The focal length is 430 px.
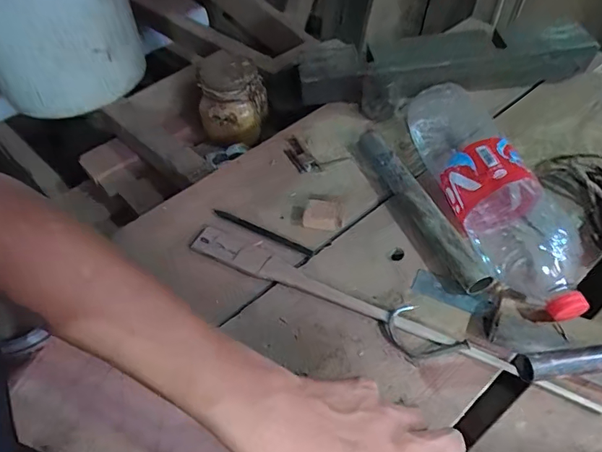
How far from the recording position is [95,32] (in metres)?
0.693

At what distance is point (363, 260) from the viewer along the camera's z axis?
484mm

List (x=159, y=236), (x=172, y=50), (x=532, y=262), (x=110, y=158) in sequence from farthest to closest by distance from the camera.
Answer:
(x=172, y=50) → (x=110, y=158) → (x=159, y=236) → (x=532, y=262)

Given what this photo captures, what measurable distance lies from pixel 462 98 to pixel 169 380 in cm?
50.0

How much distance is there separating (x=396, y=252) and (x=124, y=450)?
32.3 cm

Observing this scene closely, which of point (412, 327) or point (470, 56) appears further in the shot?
point (470, 56)

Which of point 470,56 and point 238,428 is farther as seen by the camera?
point 470,56

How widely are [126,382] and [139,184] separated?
1.515 feet

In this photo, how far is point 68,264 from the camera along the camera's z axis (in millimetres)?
259

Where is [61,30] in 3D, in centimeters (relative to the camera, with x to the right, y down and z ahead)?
(-37.5, -30.5, 65.5)

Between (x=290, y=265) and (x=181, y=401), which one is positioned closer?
(x=181, y=401)

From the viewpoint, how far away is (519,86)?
0.650 metres

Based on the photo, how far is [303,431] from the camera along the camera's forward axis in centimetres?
26.2

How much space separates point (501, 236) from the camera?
472 millimetres

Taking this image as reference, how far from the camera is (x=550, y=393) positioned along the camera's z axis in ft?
1.254

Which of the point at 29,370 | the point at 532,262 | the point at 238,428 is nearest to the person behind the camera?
the point at 238,428

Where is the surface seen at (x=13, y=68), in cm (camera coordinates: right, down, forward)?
(-47.7, -26.1, 69.5)

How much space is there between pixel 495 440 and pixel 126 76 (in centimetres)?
79.0

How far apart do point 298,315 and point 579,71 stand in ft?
1.812

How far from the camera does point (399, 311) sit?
0.429 m

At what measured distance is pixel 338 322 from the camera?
1.436ft

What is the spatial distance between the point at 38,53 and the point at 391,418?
0.739 meters

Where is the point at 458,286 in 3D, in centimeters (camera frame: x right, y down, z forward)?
(16.6, 6.4, 45.6)
